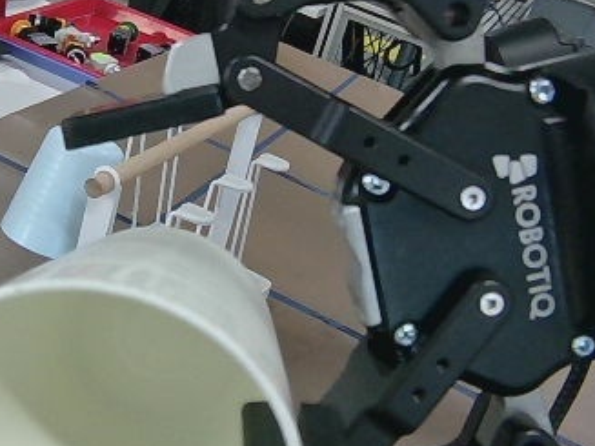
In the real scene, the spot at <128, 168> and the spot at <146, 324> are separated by 13.9 inches, point to point.
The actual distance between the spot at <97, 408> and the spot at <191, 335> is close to 1.2 inches.
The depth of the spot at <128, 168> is 21.9 inches.
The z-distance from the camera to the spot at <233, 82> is 7.4 inches.
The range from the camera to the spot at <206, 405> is 8.4 inches.
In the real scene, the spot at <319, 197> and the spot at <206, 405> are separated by 30.6 inches, point to point.
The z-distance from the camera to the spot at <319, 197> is 38.8 inches.
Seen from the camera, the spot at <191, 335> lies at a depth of 8.4 inches.
